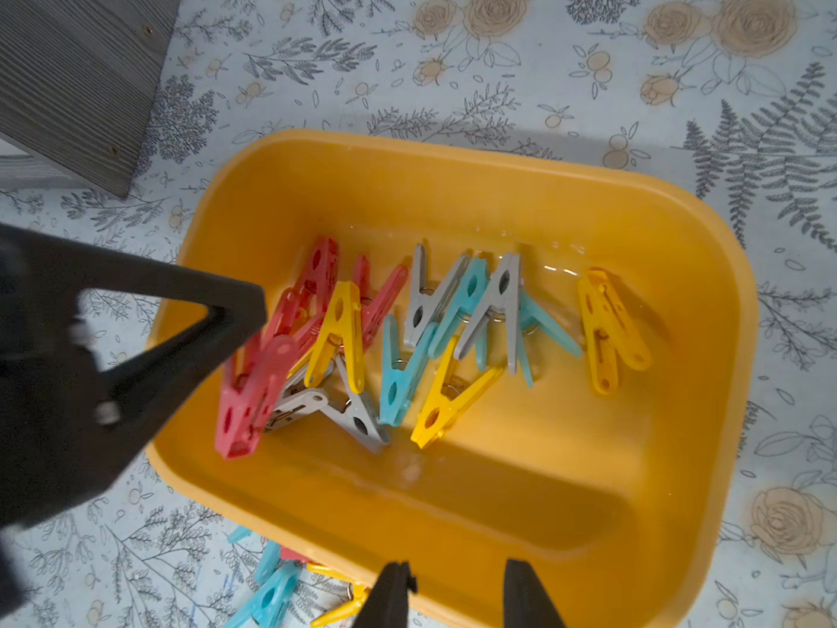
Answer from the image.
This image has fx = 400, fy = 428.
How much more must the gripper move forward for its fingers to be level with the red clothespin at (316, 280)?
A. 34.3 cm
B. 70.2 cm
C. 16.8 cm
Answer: C
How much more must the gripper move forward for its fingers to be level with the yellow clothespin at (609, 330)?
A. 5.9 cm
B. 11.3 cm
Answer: B
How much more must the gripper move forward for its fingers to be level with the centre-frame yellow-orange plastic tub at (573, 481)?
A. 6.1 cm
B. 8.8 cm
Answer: B
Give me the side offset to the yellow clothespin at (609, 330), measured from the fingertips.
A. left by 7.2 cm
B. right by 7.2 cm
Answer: B
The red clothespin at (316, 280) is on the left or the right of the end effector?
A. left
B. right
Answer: A
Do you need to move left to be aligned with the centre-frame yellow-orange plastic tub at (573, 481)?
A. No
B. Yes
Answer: A
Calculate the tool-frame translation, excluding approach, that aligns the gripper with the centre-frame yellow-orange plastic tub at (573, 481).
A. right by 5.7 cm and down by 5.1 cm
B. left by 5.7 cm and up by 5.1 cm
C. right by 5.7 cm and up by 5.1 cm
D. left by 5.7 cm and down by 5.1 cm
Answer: A
